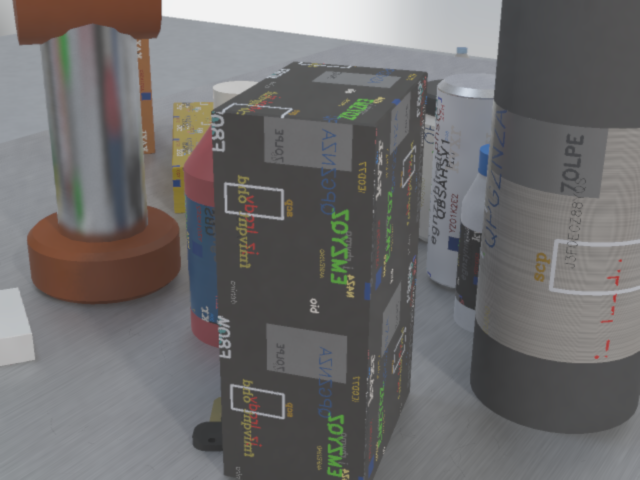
Prompt: Report the depth value at the key seen at x=210, y=431. Roughly is fine.
Response: Approximately 45 cm.

Prompt: Report the depth value at the box seen at x=316, y=267. Roughly is fine.
Response: Approximately 37 cm.

Prompt: Report the depth value at the spot at pixel x=505, y=84. Roughly is fine.
Response: Approximately 42 cm.

Prompt: Report the depth value at the spot at pixel x=66, y=104. Roughly is fine.
Response: Approximately 55 cm.

Prompt: Report the depth value at the spot at pixel x=93, y=429. Roughly is fine.
Response: Approximately 46 cm.

Prompt: Report the depth value at the spot at pixel x=325, y=290. Roughly is fine.
Response: Approximately 37 cm.

Prompt: Give me the depth of the spot at pixel x=470, y=80. Roughly is fine.
Response: Approximately 57 cm.

Prompt: How far is it from the key seen at x=210, y=431 over to the box seen at x=316, y=267? Roughly is fine.
Response: Approximately 13 cm.

